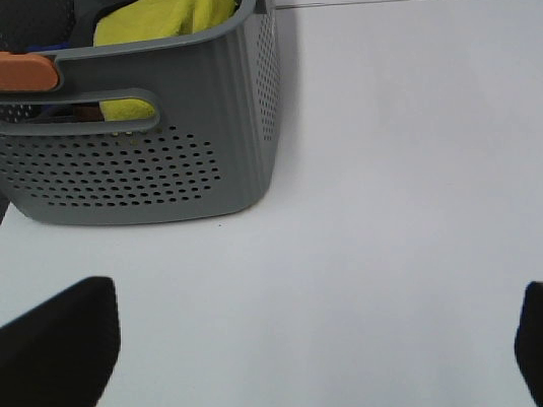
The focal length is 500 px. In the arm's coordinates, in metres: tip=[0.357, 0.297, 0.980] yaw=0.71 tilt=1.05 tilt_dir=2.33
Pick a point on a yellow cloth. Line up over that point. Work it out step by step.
Yellow cloth: at (167, 17)
Going straight down, the gripper lands: below the image
Gap right in the image ≈ -0.144 m
Gap up in the image ≈ 0.342 m
Image right, in the arm's axes = (cos(yaw), sin(yaw)) = (cos(0.71), sin(0.71)) = (0.758, 0.652)
Image up, in the arm's axes = (-sin(yaw), cos(yaw)) = (-0.652, 0.758)
Move = gap right × image right + gap up × image up = -0.144 × (0.758, 0.652) + 0.342 × (-0.652, 0.758) = (-0.332, 0.165) m
Target = tip + move = (0.357, 0.297) + (-0.332, 0.165) = (0.025, 0.462) m
Length of the move = √((-0.332)² + 0.165²) = 0.371 m
Lined up before moving (within 0.02 m)? 0.371 ≥ 0.02, so no
